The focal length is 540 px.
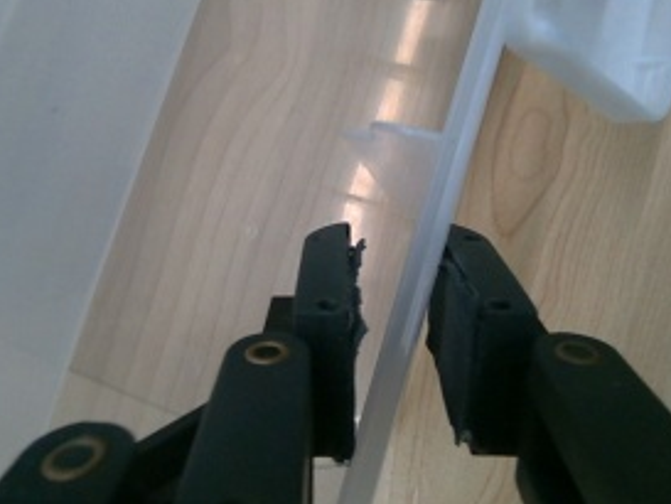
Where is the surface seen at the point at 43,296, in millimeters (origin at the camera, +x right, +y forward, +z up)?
(-122, 222, -18)

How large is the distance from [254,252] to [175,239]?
3.3 centimetres

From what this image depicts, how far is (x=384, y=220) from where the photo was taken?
0.618 feet

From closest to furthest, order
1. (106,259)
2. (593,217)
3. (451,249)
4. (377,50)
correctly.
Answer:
(451,249) < (593,217) < (377,50) < (106,259)

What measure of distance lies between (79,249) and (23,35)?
0.310 ft

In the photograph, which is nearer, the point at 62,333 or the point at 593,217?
the point at 593,217

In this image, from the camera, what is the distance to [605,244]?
0.170 metres

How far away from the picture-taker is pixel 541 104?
0.179m

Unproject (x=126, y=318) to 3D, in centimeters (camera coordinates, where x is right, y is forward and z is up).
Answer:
(-8.1, 20.7, -2.6)

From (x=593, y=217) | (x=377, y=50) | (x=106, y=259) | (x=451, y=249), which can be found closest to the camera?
(x=451, y=249)

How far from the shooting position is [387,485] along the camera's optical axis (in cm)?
18.1

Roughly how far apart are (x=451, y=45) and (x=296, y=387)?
15.9 centimetres

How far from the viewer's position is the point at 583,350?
7.1 centimetres

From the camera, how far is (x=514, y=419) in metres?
0.078

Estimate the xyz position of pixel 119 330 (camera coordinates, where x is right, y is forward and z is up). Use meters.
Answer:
(-0.084, 0.208, -0.030)

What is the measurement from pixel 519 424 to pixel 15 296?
21.7 cm

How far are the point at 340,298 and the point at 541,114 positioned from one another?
0.430 ft

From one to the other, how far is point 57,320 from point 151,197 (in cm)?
6.6

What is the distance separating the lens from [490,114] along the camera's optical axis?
0.184 meters

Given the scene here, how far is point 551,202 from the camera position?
175 mm

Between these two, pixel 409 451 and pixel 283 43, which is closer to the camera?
pixel 409 451

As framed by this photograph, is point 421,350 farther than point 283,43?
No

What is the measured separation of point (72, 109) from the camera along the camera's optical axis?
8.72 inches
